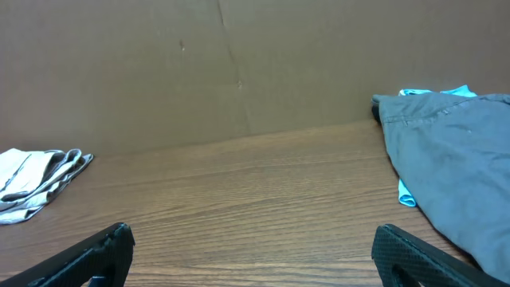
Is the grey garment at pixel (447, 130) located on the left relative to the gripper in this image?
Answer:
nope
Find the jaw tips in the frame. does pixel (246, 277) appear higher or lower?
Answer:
Pixel (246, 277) is lower in the frame.
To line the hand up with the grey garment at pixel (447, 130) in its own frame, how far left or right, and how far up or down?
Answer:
Move 0.302m to the right and 0.077m down.
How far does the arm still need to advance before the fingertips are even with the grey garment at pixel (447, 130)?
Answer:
Roughly 0.302m ahead of the tips.
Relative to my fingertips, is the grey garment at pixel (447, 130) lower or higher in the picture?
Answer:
The grey garment at pixel (447, 130) is higher in the picture.
